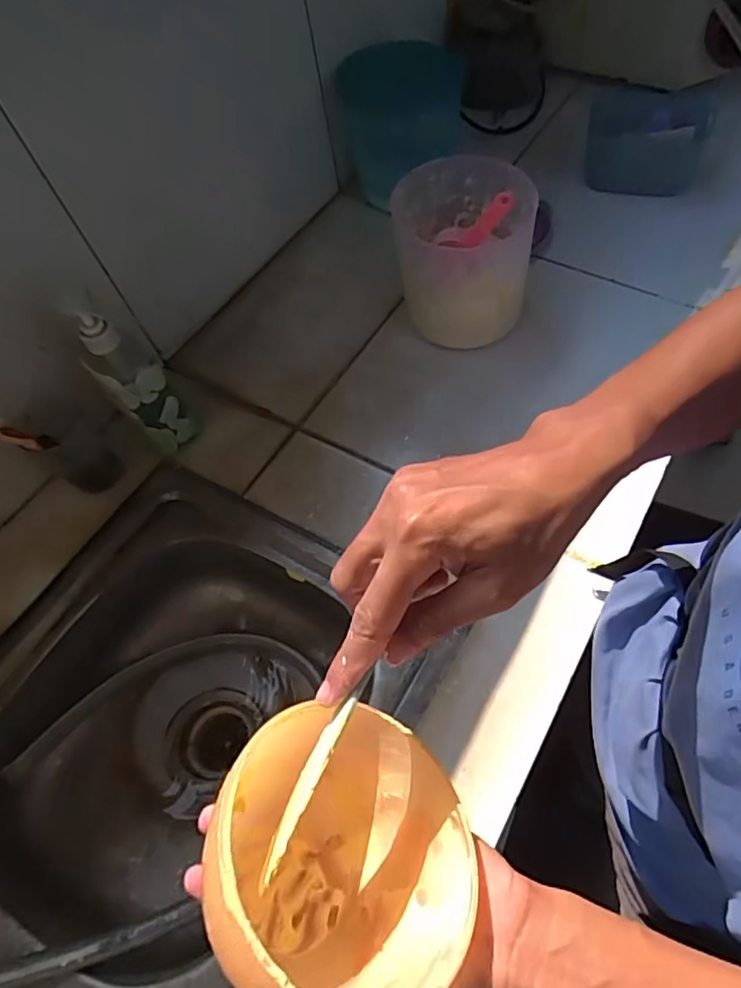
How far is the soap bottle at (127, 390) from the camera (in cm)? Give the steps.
Edge pixels: (70, 315), (193, 439)
True span ~ 18.6 cm
Span in pixels = sqrt((193 - 70)**2 + (439 - 315)**2) = 175 px
Focal length ~ 580 px
Distance = focal length * true span / span in pixels = 580 * 18.6 / 175 = 61.6 cm
